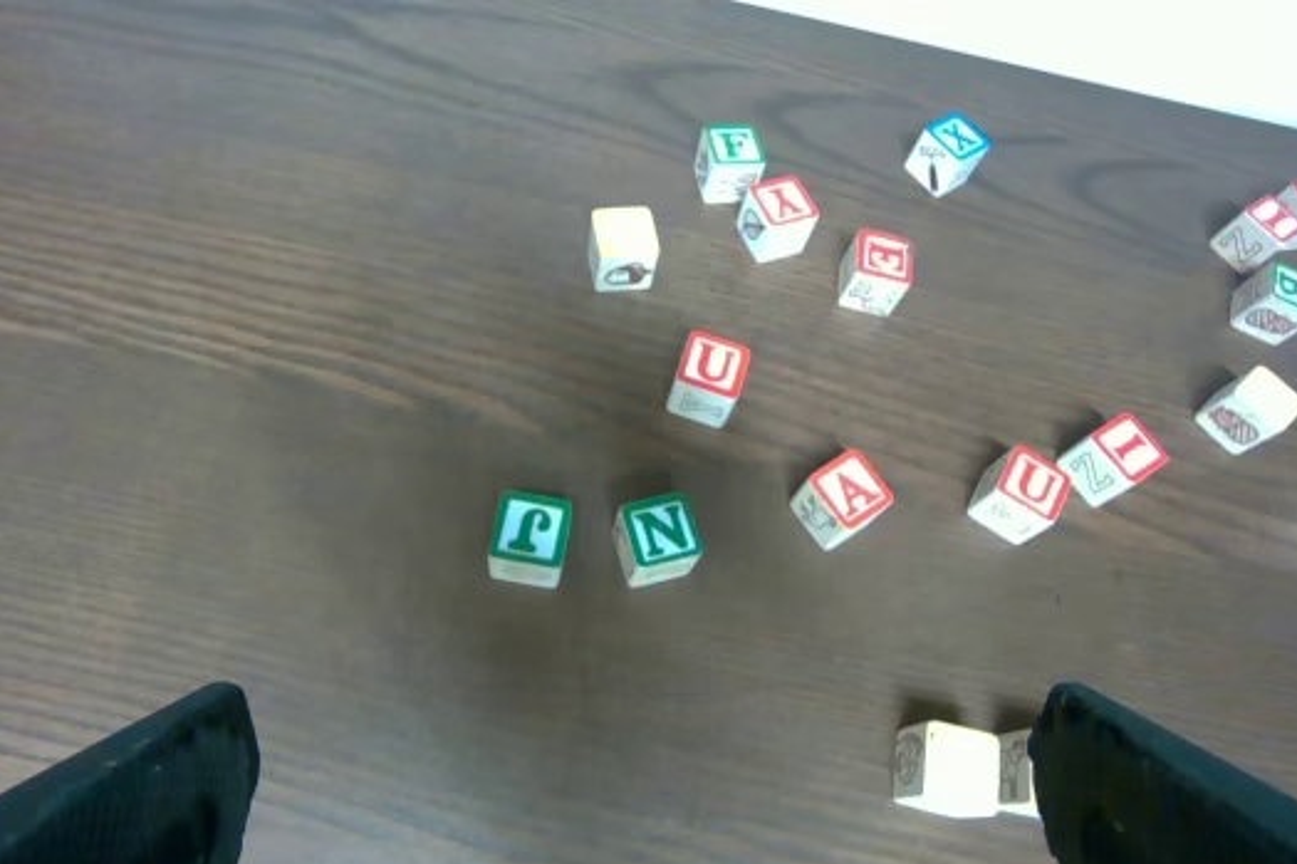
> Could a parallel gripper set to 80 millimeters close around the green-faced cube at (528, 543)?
yep
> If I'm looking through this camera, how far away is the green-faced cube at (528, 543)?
~328 millimeters
